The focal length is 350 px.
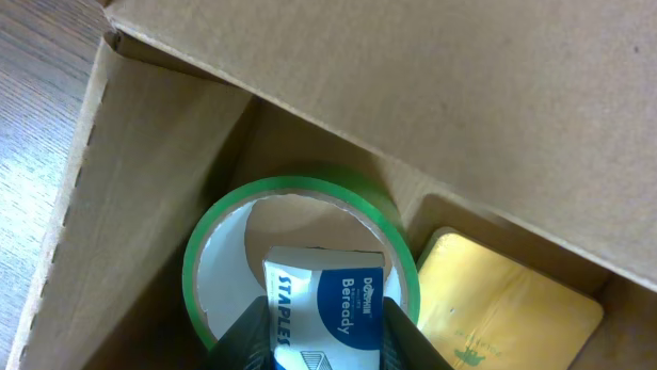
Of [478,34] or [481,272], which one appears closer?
[478,34]

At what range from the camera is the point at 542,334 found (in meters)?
0.157

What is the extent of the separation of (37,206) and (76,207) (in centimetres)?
16.1

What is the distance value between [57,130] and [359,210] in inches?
6.86

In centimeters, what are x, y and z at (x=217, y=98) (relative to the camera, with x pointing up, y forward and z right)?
(2.9, 11.5, -3.7)

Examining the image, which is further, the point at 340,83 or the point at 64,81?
the point at 64,81

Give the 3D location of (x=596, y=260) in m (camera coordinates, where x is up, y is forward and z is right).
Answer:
(-0.014, 0.065, 0.051)

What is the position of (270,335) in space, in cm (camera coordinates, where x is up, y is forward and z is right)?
(-3.6, 8.3, -1.4)

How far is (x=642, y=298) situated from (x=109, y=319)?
0.690 feet

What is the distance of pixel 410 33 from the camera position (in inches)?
2.40

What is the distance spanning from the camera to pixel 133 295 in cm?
12.7

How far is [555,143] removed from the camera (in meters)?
0.062

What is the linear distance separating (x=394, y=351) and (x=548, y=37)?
66 millimetres

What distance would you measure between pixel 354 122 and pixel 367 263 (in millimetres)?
37

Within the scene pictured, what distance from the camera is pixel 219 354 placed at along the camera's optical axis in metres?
0.062

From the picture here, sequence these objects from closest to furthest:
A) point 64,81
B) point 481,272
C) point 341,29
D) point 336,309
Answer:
point 341,29 → point 336,309 → point 481,272 → point 64,81

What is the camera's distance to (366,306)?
8.2 centimetres

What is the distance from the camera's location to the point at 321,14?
0.061m

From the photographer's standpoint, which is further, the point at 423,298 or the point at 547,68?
the point at 423,298

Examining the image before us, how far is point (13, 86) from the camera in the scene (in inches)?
7.16

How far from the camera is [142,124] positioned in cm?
8.5

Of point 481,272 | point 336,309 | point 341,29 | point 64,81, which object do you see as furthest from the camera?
point 64,81

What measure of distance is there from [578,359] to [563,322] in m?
0.020
